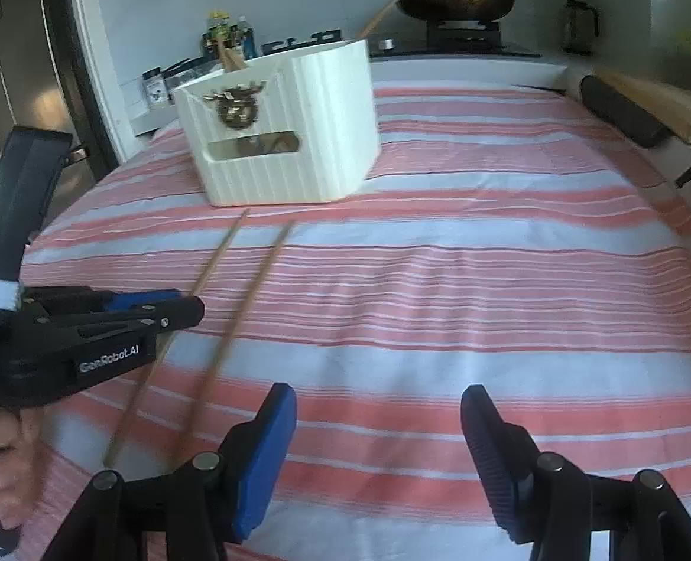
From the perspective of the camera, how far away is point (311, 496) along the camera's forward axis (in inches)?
4.94

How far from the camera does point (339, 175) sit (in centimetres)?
28.9

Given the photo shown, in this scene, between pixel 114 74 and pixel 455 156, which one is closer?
pixel 455 156

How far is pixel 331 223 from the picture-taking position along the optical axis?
272 millimetres

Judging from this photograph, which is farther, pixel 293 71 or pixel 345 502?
pixel 293 71

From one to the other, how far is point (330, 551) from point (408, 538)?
2.9 cm

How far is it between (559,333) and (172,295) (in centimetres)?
22.8

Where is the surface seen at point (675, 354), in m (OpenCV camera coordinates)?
(0.171, 0.038, 0.128)

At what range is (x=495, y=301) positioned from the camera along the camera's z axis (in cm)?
18.6

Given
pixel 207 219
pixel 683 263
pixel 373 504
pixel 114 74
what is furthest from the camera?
pixel 114 74

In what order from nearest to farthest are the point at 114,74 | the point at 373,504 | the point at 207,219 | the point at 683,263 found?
the point at 373,504 < the point at 683,263 < the point at 207,219 < the point at 114,74

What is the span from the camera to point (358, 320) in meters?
0.20

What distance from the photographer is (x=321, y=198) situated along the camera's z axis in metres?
0.30

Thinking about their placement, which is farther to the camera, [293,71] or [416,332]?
[293,71]

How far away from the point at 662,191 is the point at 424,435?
0.996 feet

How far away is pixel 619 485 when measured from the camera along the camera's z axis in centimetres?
5.7

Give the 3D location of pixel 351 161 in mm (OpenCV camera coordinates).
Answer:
(4, -99, 291)

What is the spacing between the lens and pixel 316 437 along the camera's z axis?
0.15m

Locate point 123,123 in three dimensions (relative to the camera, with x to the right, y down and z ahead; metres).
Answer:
(-0.600, -0.418, 0.771)

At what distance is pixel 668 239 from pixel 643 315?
0.285 ft

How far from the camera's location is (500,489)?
0.07 meters

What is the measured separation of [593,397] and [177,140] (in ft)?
2.44

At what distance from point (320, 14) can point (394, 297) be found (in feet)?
4.07
